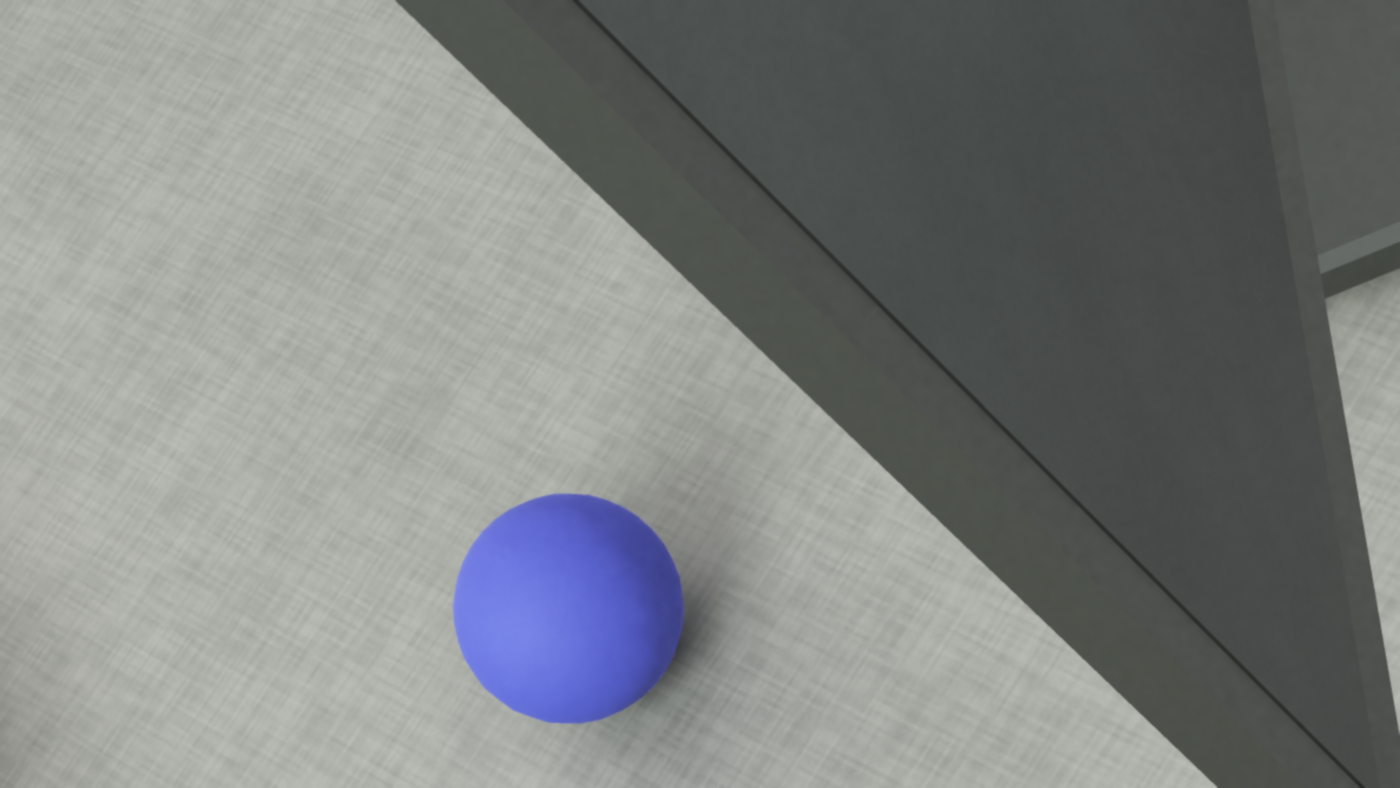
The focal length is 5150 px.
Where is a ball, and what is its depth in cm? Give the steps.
Location: (568, 608)
Edges: (453, 609), (683, 609)
Apparent size = 683 - 453 = 230 px
Physical size: about 3.7 cm
Depth = focal length * physical size / apparent size = 5150 * 3.7 / 230 = 82.8 cm
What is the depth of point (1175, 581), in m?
0.57
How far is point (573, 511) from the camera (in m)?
0.82
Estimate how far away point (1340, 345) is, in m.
0.79
